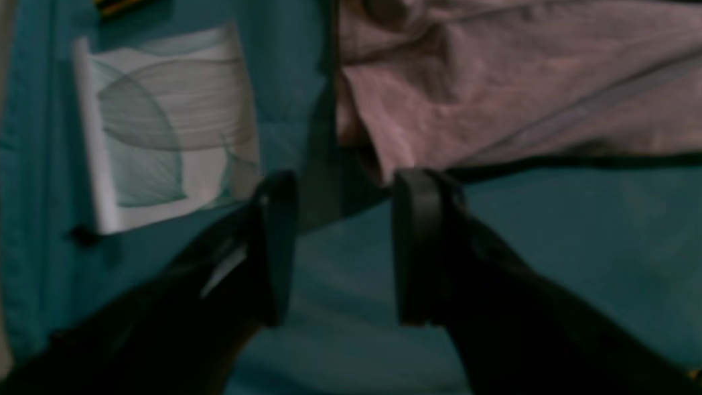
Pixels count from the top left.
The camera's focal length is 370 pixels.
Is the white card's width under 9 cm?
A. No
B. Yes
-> A
